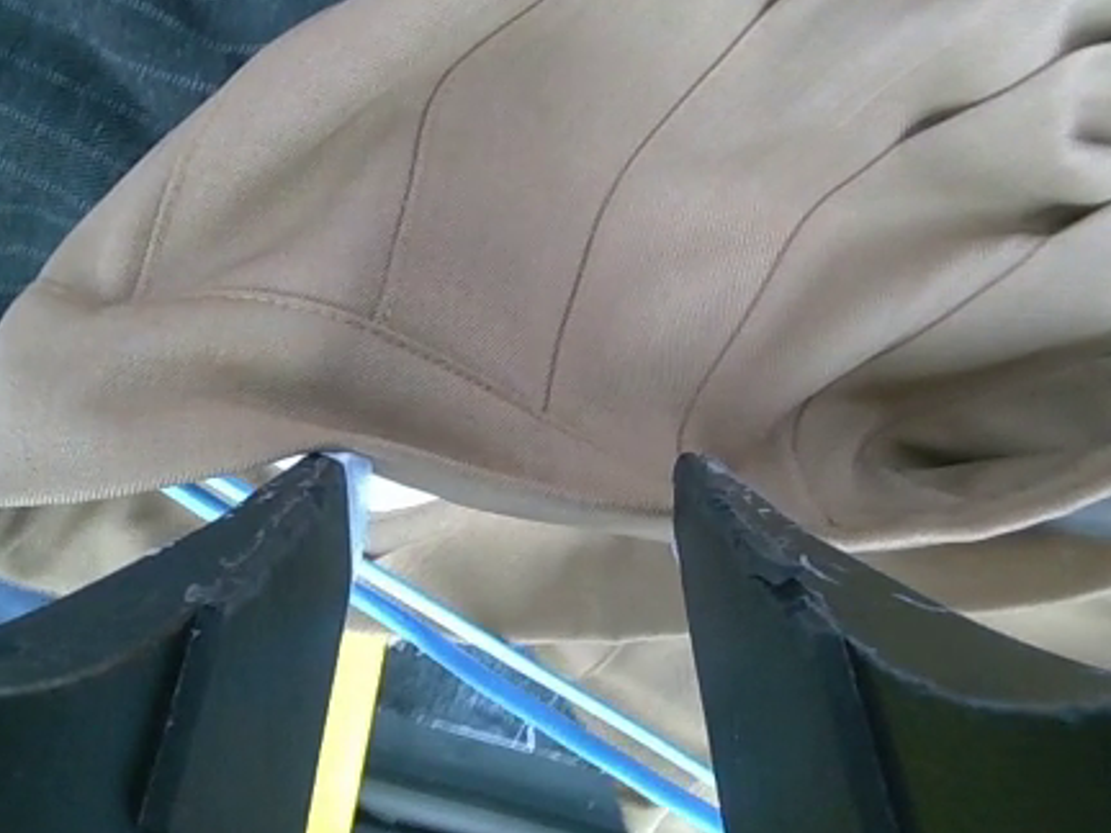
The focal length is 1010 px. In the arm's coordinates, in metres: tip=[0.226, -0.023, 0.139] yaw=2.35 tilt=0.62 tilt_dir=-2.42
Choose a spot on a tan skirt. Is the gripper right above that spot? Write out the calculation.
Tan skirt: at (783, 104)
Going straight down, the gripper lands at: (508, 395)
Gap right in the picture ≈ 0.057 m
Gap up in the picture ≈ 0.053 m
Picture right, in the arm's axes = (cos(yaw), sin(yaw)) = (cos(2.35), sin(2.35)) = (-0.703, 0.711)
Picture up, in the arm's axes = (-sin(yaw), cos(yaw)) = (-0.711, -0.703)
Move = gap right × picture right + gap up × picture up = 0.057 × (-0.703, 0.711) + 0.053 × (-0.711, -0.703) = (-0.078, 0.003) m
Goal = tip + move = (0.226, -0.023) + (-0.078, 0.003) = (0.148, -0.020) m
Distance to move = √((-0.078)² + 0.003²) = 0.078 m
Lined up (within 0.02 m)? 0.078 ≥ 0.02, so no
